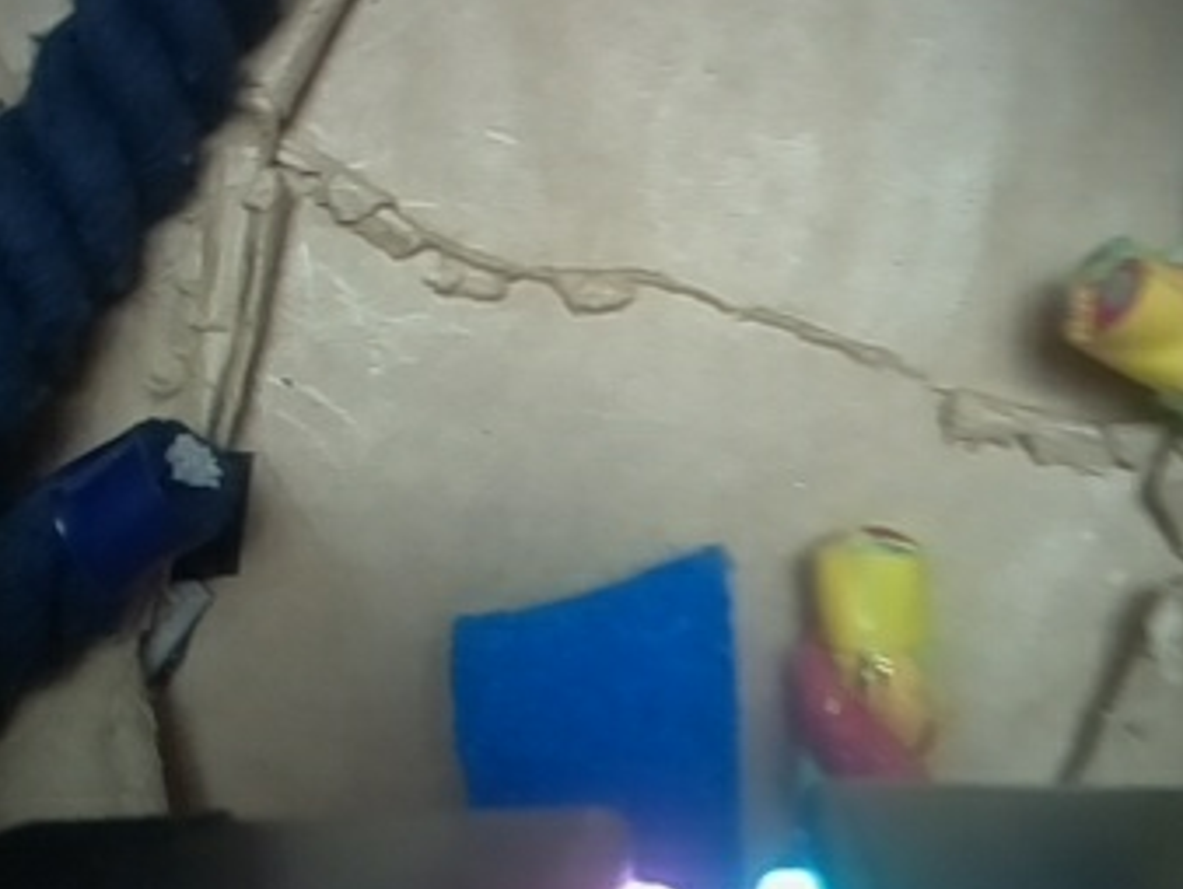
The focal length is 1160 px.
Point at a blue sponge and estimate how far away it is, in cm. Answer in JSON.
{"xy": [593, 698], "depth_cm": 11.8}
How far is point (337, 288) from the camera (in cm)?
12.4
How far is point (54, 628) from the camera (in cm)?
10.7
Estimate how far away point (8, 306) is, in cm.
10.3
